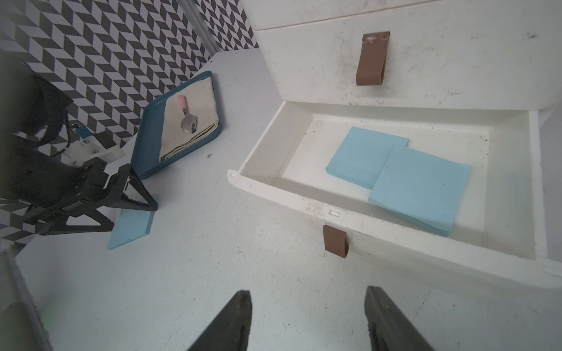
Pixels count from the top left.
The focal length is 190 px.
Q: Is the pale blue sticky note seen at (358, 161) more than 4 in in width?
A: no
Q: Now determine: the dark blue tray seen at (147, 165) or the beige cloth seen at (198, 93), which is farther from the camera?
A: the beige cloth
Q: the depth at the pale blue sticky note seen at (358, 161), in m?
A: 0.239 m
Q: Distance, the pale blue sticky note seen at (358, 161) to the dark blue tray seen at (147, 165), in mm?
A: 431 mm
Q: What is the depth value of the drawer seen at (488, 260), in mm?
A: 112 mm
